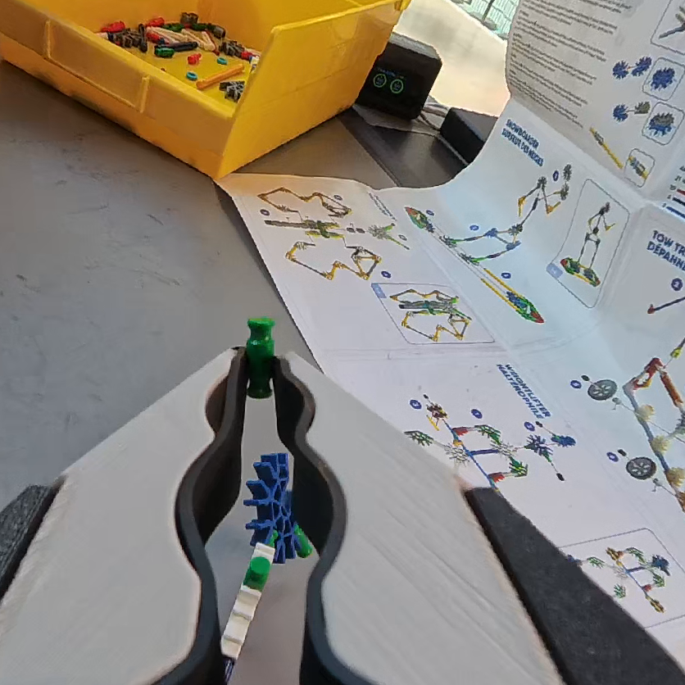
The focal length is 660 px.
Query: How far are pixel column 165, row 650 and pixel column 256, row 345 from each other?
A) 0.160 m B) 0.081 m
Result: B
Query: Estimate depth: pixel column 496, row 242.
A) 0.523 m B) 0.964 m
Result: A
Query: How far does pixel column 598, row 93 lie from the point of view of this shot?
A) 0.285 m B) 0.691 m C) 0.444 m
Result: C
